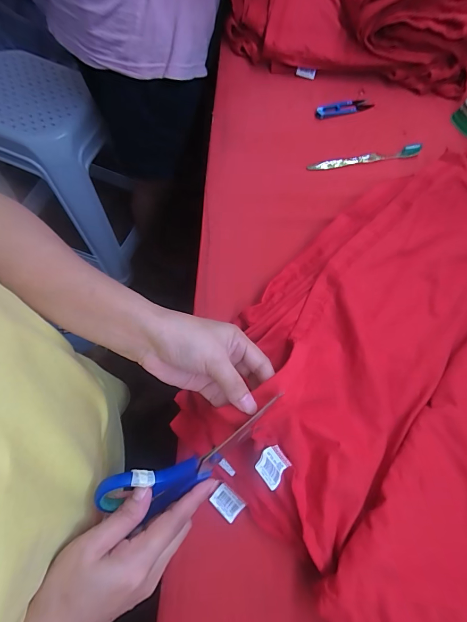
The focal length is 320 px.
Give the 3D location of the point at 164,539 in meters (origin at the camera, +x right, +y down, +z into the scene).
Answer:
(-0.051, 0.171, 0.237)

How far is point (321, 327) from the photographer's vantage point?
1.244 feet

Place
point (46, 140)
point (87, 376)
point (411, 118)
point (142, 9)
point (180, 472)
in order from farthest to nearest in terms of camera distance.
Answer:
point (46, 140)
point (411, 118)
point (142, 9)
point (87, 376)
point (180, 472)

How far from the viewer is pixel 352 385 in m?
0.343

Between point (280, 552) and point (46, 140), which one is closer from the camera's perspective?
point (280, 552)

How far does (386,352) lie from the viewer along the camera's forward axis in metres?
0.365

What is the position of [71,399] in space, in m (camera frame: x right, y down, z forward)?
(-0.133, 0.073, 0.262)

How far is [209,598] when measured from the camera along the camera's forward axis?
0.324 m

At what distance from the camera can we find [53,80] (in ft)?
2.664

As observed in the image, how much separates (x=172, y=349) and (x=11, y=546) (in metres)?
0.146

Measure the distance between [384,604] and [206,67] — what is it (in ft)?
2.713

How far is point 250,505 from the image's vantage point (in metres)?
0.332

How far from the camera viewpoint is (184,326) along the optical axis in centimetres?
25.8

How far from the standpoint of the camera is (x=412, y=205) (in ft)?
1.401

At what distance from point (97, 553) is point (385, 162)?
23.34 inches

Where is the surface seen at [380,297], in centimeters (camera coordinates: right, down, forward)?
(17.9, -1.7, 38.8)

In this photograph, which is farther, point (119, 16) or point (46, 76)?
point (46, 76)

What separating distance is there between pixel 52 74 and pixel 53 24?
1.104ft

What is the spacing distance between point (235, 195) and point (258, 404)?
0.328 m

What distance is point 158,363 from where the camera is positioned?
0.877 feet

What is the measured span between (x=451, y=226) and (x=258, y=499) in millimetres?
414

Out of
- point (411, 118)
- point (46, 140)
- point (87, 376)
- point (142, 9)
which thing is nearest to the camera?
point (87, 376)

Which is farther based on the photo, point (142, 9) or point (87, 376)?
point (142, 9)
